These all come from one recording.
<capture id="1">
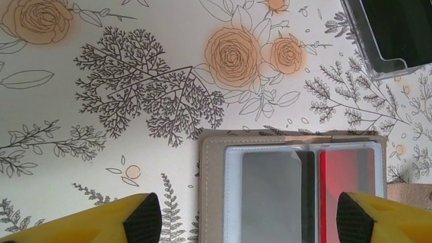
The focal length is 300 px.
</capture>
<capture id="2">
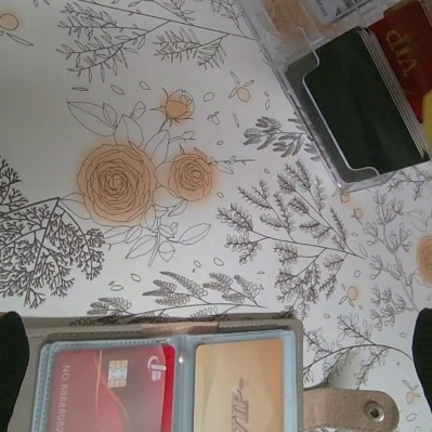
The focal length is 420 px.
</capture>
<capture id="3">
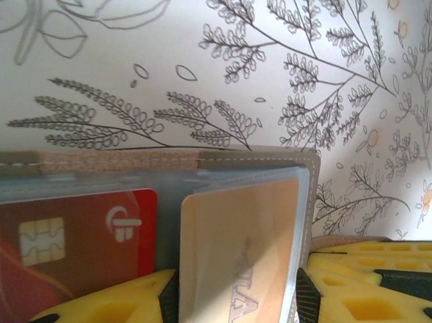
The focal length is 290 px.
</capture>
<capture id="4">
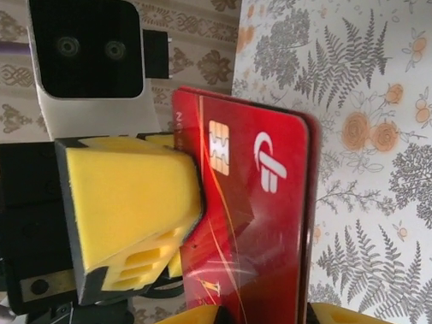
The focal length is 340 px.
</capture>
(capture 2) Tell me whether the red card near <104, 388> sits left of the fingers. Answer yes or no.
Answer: yes
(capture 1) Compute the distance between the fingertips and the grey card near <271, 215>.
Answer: 98 millimetres
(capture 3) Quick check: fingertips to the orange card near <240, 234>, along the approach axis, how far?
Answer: 6 millimetres
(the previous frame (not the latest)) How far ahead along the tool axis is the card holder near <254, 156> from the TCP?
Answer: 30 millimetres
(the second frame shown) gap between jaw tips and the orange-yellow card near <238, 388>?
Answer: 138 millimetres
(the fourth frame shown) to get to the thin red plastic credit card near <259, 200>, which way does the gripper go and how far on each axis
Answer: left by 2 millimetres, then up by 41 millimetres, then back by 8 millimetres
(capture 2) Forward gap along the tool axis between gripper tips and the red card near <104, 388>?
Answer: 50 millimetres
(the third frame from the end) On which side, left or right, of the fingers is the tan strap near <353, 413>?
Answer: right
